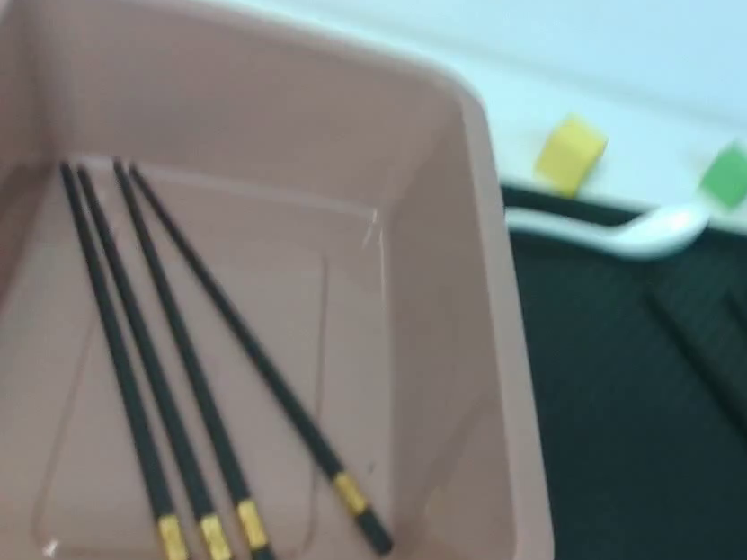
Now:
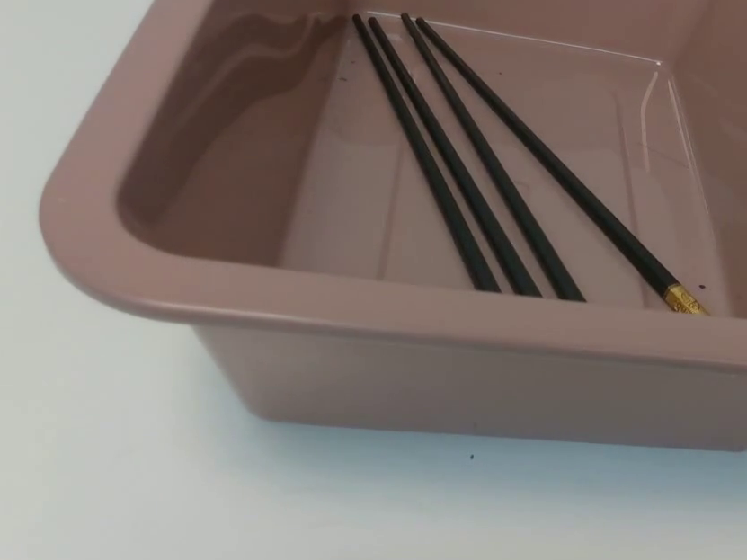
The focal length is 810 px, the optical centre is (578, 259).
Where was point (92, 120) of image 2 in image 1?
out of view
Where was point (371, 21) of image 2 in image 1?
[81, 172]
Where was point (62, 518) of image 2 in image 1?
out of view
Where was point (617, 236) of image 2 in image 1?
[297, 417]
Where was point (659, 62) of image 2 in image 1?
[375, 212]
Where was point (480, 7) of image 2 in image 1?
[197, 162]
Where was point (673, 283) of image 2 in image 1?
[341, 471]
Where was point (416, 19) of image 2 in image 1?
[130, 168]
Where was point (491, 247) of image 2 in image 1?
[169, 435]
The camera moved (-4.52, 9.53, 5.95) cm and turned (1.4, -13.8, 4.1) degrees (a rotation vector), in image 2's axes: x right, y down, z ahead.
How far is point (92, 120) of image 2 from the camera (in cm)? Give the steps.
Match in image 1: out of view, so can't triangulate
Depth ≈ 18.0 cm
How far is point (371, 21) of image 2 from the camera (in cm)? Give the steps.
Match in image 1: (81, 172)
Lens distortion: small
With the camera's turn undone = (81, 172) rotated by (-1.4, 13.8, -4.1) degrees = (316, 226)
Disparity in y = 226 - 21 = 205 px
Pixels from centre = 226 - 259 = -33 px
Depth = (focal length · move down - pixels from centre · move ahead) / disparity = (810 · 9.53 - (-33) · 5.95) / 205 = (7719.3 - (-196.35)) / 205 = 7915.65 / 205 = 38.6 cm
